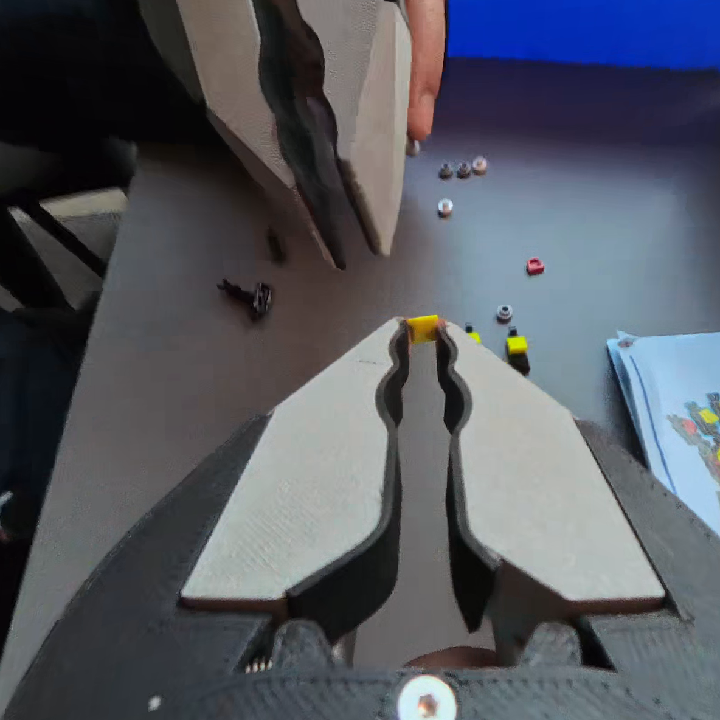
depth to the spot at (x=133, y=256)	29cm.
measured depth of the spot at (x=238, y=516)	8cm.
depth reading for the spot at (x=685, y=585)	6cm.
camera range to the spot at (x=340, y=321)	25cm.
est. distance the spot at (x=584, y=644) to the spot at (x=133, y=256)	29cm.
